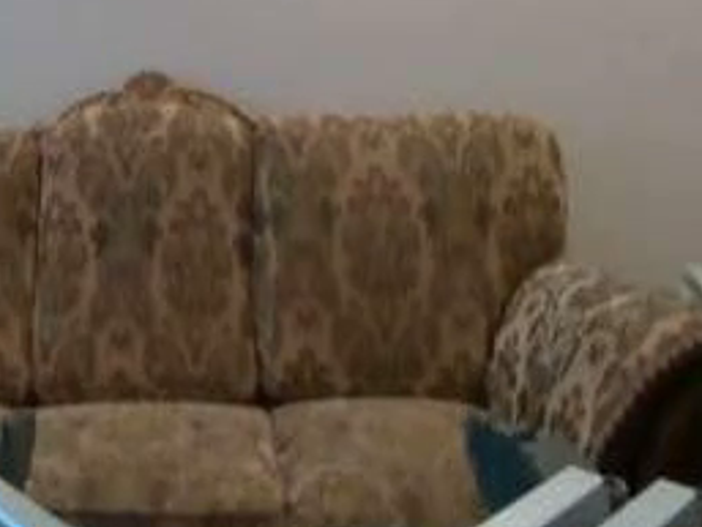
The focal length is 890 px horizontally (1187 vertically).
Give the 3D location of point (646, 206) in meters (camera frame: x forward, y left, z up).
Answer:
(2.649, -0.803, 0.129)

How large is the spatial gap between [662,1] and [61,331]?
177.8cm

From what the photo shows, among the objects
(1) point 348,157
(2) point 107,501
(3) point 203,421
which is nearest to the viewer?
(2) point 107,501

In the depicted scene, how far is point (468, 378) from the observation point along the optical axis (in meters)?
2.201

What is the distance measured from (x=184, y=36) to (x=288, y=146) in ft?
1.473

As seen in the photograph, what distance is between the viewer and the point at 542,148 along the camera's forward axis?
2275 mm

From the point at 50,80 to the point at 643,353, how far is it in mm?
1582

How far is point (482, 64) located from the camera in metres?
2.549

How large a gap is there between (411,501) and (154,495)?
0.443 meters

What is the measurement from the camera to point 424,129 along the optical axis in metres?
2.247

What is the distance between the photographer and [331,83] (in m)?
2.491

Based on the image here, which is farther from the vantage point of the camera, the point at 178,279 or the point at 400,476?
the point at 178,279

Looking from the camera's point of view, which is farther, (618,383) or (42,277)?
(42,277)

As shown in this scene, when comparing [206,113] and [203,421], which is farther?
[206,113]

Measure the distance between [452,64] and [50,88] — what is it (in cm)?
112.4

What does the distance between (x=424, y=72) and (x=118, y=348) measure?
3.392ft

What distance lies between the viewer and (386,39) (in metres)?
2.505

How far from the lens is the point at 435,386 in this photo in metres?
2.183

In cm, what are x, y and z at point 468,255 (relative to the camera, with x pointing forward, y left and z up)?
(221.8, -26.9, 2.0)

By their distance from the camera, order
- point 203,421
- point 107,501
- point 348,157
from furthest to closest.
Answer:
point 348,157, point 203,421, point 107,501

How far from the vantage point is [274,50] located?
8.073 ft

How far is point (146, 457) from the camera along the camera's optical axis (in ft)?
5.407

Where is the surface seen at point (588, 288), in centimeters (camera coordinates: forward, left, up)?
(199.2, -48.6, -3.2)
